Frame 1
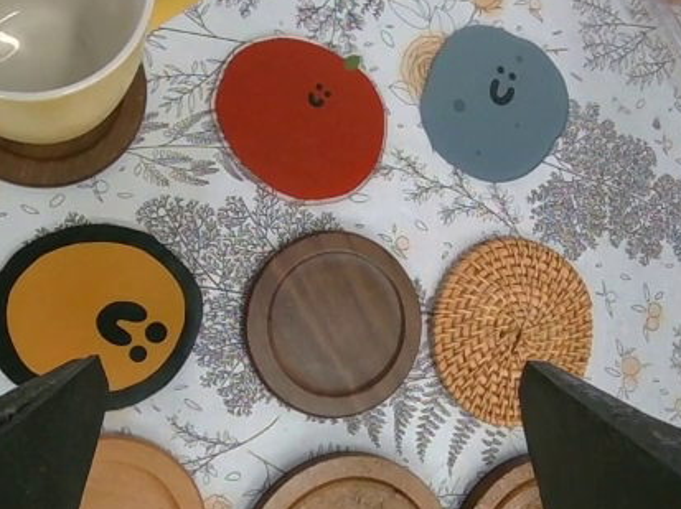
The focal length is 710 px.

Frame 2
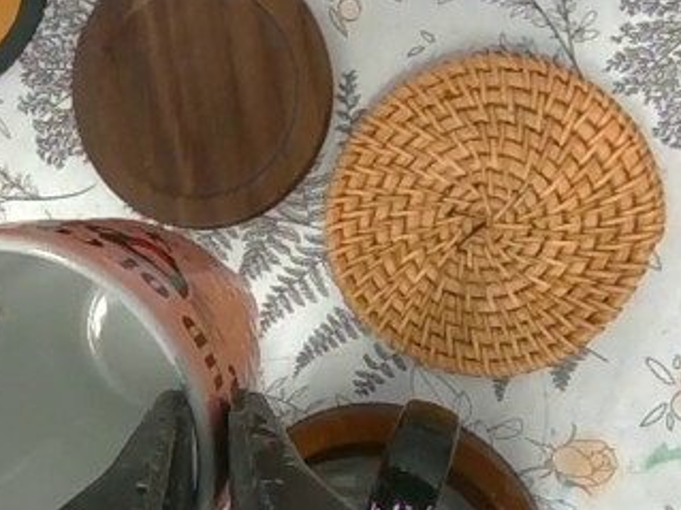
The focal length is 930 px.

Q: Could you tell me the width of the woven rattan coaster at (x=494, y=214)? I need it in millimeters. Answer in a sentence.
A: That'd be about 97 mm.
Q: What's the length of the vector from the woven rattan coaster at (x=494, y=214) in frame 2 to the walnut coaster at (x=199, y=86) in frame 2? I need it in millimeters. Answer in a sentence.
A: The distance is about 102 mm.
